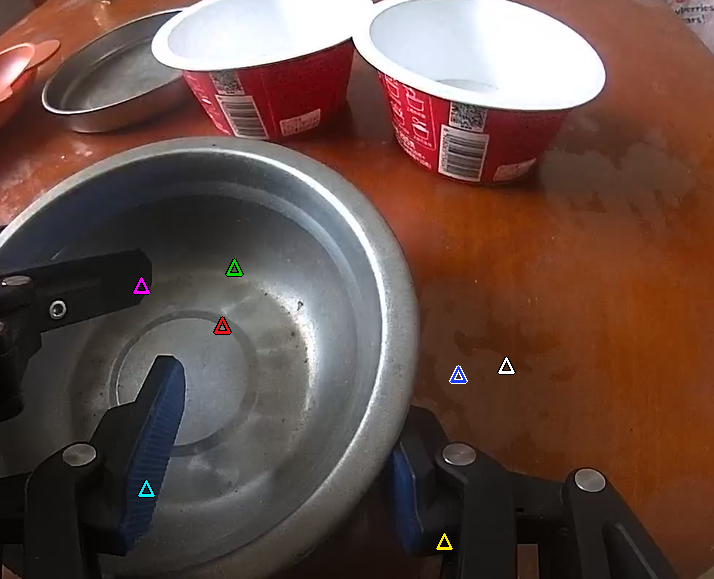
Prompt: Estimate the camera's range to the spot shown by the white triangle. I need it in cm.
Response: 14.4 cm

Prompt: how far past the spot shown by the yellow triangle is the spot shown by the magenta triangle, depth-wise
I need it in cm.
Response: 5.8 cm

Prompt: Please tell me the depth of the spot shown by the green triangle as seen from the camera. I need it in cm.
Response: 15.1 cm

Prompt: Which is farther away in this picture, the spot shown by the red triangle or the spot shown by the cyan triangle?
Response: the spot shown by the red triangle

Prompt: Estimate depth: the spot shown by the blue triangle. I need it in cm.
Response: 14.3 cm

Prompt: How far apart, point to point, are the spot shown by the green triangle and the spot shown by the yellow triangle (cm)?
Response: 11.2 cm

